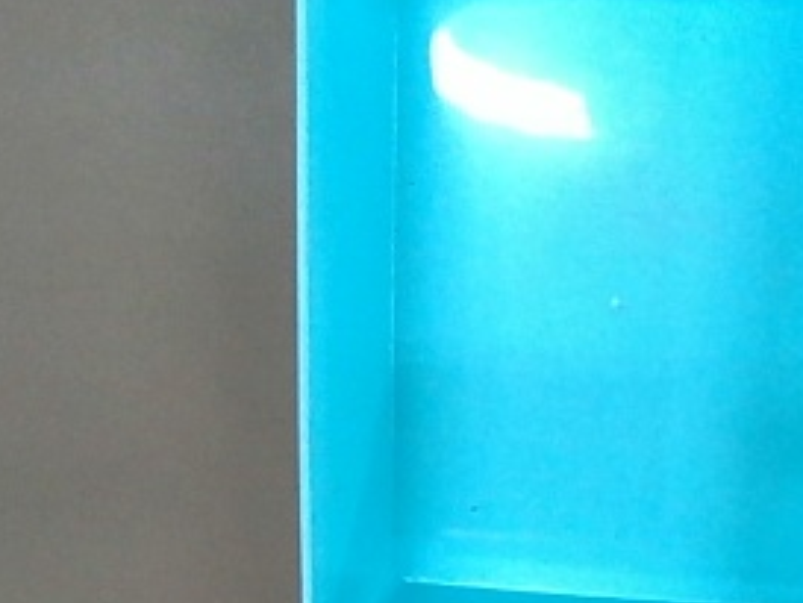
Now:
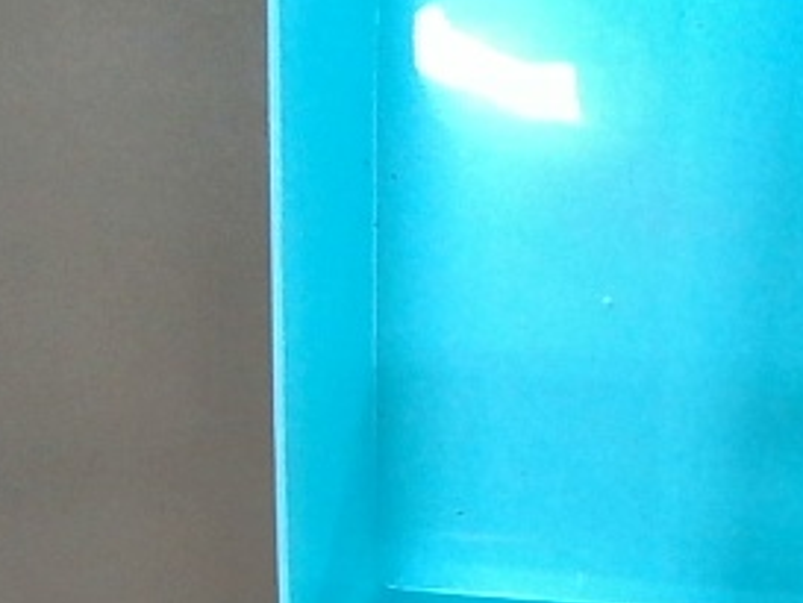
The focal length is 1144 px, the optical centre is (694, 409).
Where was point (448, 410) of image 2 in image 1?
[463, 408]
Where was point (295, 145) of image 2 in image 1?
[320, 153]
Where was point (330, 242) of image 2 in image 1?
[352, 246]
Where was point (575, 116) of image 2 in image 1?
[585, 129]
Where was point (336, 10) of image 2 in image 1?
[359, 26]
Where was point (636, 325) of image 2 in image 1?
[644, 326]
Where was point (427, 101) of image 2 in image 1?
[445, 114]
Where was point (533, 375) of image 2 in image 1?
[545, 374]
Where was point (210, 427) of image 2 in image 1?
[235, 426]
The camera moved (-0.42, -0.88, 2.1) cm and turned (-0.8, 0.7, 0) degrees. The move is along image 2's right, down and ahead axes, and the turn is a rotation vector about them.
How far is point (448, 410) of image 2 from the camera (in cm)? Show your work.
Same point in image 1: (463, 408)
Lens distortion: small
With the camera's turn undone = (463, 408) rotated by (0.8, -0.7, 0) degrees = (448, 392)
Parallax in y = 392 - 410 = -18 px
Pixels from centre = 392 - 409 = -17 px
Depth = (focal length * move down - pixels from centre * move ahead) / parallax = (1144 * (-0.88) - (-17) * 2.1) / (-18) = (-1006.72 - (-35.7)) / (-18) = -971.02 / (-18) = 53.9 cm
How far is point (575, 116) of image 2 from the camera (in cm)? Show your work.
Same point in image 1: (585, 129)
Lens distortion: small
With the camera's turn undone = (585, 129) rotated by (0.8, -0.7, 0) degrees = (570, 112)
Parallax in x = 570 - 575 = -5 px, too small to triangulate
Depth: about 50.6 cm
